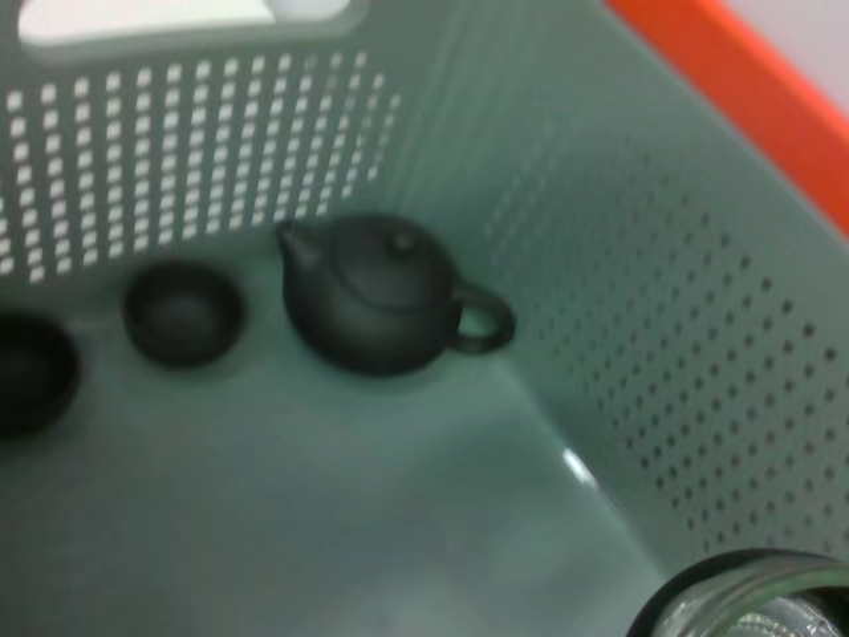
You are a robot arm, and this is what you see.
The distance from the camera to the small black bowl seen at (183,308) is 33 cm.
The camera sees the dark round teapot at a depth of 33 cm.
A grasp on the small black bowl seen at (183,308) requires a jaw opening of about 5 cm.
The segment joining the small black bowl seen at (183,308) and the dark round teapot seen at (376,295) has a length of 8 cm.
